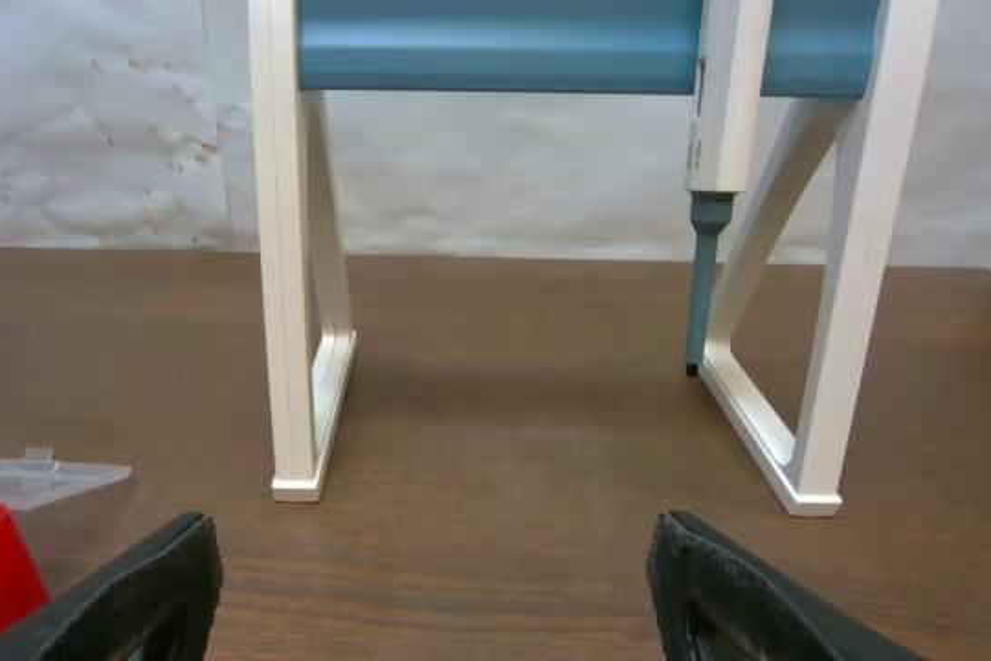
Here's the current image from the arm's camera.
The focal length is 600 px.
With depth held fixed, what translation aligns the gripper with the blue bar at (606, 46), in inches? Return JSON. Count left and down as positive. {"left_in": -2.9, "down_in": -2.5}
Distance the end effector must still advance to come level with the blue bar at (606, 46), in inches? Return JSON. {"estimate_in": 9.3}
